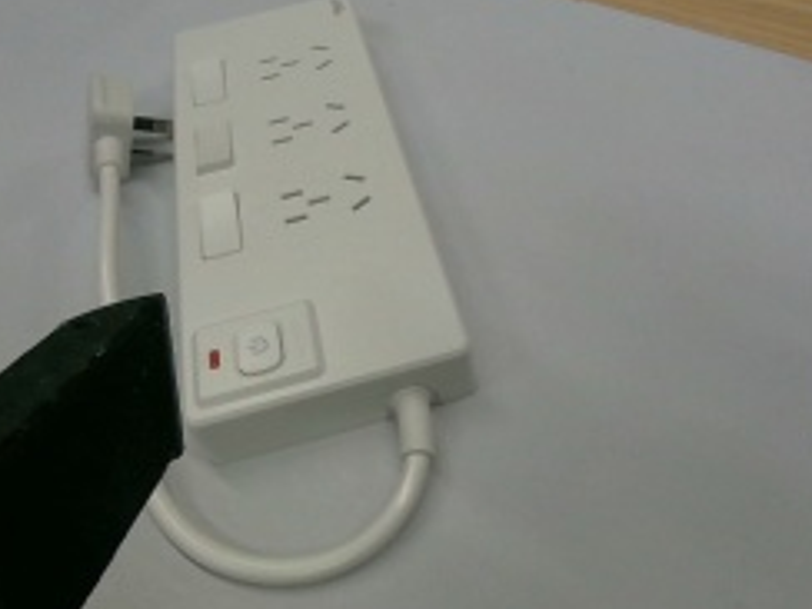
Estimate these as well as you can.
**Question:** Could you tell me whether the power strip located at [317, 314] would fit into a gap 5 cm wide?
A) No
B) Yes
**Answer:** A

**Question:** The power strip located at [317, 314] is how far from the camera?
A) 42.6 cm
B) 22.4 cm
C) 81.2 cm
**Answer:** B

